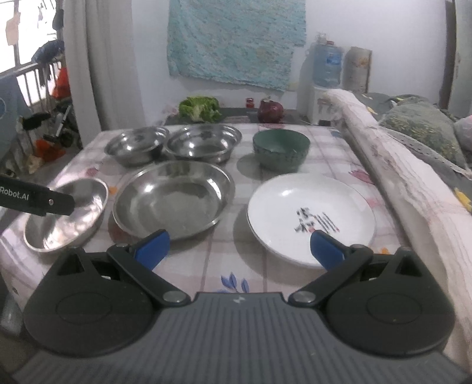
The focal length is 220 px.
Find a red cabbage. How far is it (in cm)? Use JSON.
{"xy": [270, 111], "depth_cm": 73.9}
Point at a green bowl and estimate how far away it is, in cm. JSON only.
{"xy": [282, 146], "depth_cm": 46.5}
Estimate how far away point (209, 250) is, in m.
0.28
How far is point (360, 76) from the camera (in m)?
1.65
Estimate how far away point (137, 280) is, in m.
0.06
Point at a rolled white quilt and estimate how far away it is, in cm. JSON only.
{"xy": [413, 189], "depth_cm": 29.4}
